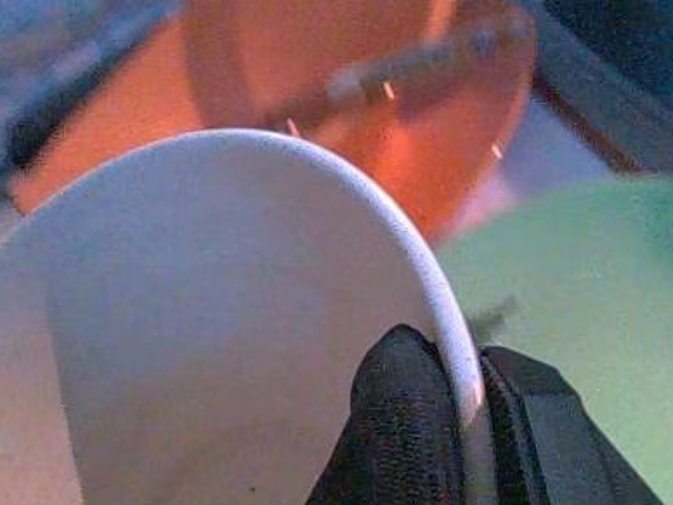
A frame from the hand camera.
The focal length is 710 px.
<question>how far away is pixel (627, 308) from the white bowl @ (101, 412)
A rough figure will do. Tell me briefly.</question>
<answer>Roughly 14 centimetres in a straight line.</answer>
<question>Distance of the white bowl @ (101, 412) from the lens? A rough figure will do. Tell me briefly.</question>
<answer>17 centimetres from the camera.</answer>
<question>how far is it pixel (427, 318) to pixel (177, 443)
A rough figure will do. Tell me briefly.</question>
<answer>About 10 centimetres, straight-line.</answer>
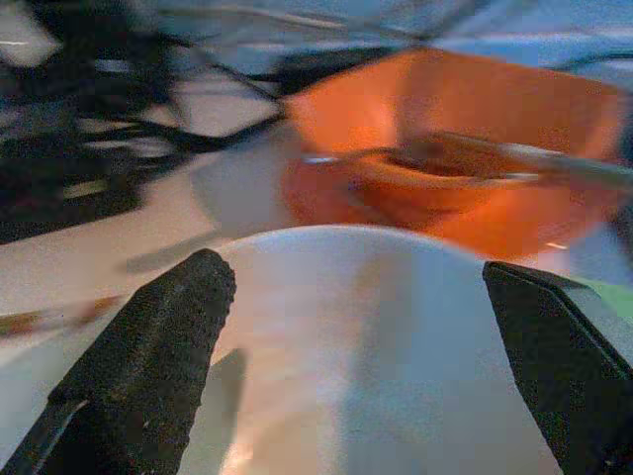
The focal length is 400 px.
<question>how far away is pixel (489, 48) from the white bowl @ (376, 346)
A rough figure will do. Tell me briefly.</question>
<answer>Roughly 39 centimetres in a straight line.</answer>
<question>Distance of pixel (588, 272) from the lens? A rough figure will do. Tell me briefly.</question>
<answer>22 centimetres from the camera.</answer>
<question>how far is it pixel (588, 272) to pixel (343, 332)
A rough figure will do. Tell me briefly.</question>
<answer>About 16 centimetres, straight-line.</answer>
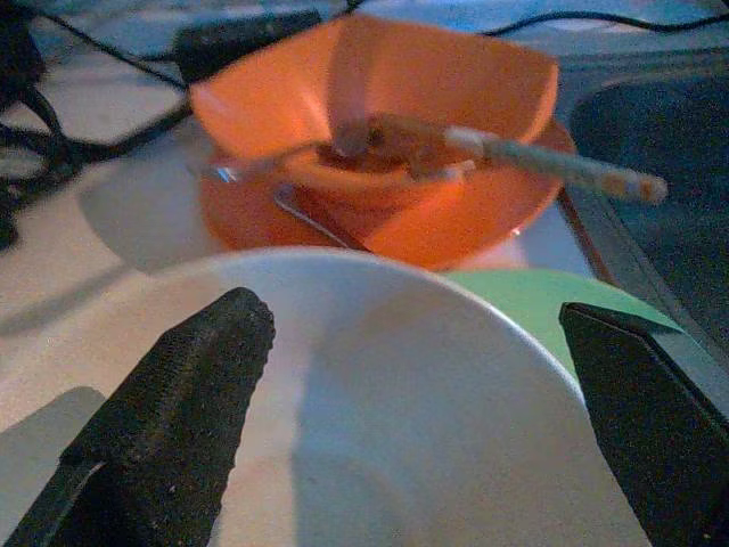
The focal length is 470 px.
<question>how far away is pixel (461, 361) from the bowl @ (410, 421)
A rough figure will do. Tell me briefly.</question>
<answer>Roughly 3 centimetres in a straight line.</answer>
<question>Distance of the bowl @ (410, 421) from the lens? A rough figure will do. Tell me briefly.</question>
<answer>15 centimetres from the camera.</answer>
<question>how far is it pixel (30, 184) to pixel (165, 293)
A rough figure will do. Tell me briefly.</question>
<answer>About 24 centimetres, straight-line.</answer>
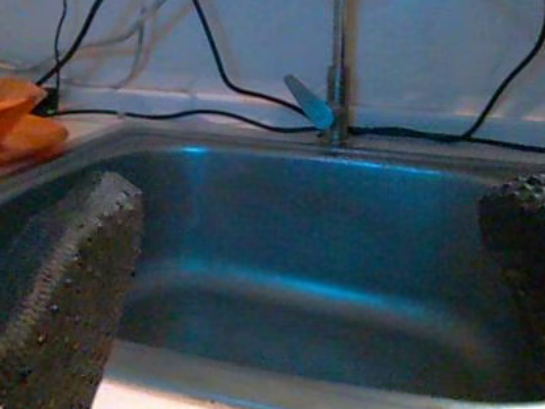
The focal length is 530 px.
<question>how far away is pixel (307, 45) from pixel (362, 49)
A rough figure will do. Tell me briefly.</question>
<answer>Roughly 7 centimetres in a straight line.</answer>
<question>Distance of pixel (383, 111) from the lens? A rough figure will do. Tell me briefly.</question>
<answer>63 centimetres from the camera.</answer>
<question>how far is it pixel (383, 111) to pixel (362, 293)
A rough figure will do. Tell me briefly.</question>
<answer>About 22 centimetres, straight-line.</answer>
